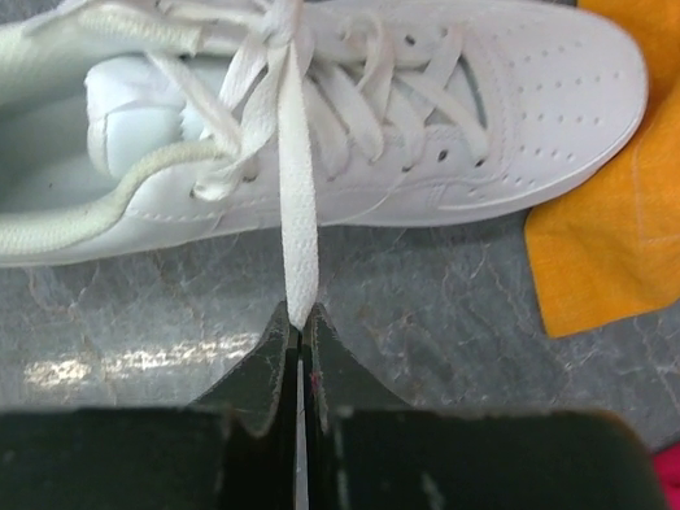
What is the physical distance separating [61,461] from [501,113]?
0.543 feet

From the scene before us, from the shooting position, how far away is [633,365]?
0.246 metres

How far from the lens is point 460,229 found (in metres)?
0.238

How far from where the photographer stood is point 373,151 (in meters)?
0.142

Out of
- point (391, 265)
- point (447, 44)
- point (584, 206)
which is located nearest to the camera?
point (447, 44)

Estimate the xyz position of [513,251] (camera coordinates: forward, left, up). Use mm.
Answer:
(240, -80, 2)

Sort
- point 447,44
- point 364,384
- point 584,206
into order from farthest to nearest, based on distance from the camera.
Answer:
1. point 584,206
2. point 447,44
3. point 364,384

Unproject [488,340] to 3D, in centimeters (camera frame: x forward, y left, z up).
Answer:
(24.0, -6.8, -4.0)

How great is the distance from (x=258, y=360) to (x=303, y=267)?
0.098ft

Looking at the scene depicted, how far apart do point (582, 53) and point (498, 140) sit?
5.2 centimetres

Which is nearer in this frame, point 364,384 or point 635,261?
point 364,384

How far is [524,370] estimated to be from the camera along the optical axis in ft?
0.794

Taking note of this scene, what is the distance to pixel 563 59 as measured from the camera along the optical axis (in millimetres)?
182

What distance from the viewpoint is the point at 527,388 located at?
0.242 m

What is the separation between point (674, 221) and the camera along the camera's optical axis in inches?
8.03

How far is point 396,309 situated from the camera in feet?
0.778

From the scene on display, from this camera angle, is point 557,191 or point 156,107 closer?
point 156,107

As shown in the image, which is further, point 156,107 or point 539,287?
point 539,287

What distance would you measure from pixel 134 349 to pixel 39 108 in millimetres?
112

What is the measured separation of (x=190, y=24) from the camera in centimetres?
12.2

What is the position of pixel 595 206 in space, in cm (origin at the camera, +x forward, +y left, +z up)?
(21.2, -10.4, 2.0)

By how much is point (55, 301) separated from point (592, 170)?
0.235 meters

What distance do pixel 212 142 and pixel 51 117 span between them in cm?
10.1
